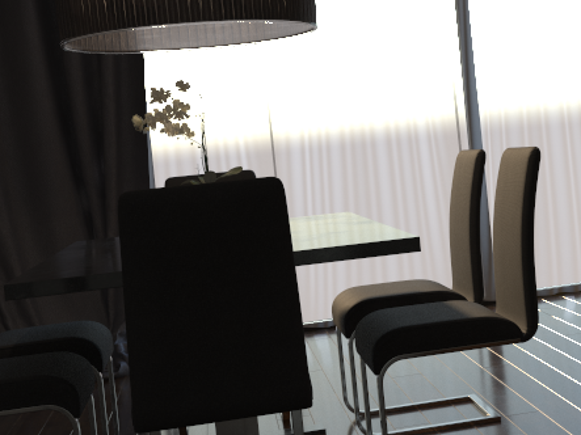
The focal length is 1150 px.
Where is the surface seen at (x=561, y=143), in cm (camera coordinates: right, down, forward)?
(163, -44, 681)

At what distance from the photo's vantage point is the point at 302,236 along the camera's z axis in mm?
3552

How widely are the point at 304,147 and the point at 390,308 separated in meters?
2.92

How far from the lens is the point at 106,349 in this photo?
13.5 feet

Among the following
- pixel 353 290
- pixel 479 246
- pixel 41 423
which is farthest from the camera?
pixel 41 423

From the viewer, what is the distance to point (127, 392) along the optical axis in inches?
218

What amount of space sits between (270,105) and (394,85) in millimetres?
734

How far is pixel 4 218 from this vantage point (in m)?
6.14

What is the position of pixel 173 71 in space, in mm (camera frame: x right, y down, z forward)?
(-626, -803, 6483)

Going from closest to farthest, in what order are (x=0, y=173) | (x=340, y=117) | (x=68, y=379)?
1. (x=68, y=379)
2. (x=0, y=173)
3. (x=340, y=117)

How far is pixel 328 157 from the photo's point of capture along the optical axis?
666 cm

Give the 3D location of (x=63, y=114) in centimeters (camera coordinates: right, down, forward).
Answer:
(-117, -55, 633)

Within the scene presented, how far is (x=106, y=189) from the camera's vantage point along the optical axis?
624cm

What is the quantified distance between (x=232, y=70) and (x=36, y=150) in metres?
1.12

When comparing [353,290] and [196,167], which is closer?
[353,290]

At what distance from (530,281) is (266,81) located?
11.3 ft

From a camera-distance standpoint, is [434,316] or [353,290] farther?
[353,290]

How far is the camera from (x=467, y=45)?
22.2 ft

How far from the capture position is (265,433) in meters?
4.31

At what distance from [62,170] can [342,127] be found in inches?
59.6

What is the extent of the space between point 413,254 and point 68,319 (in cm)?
191

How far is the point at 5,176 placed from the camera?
620 cm
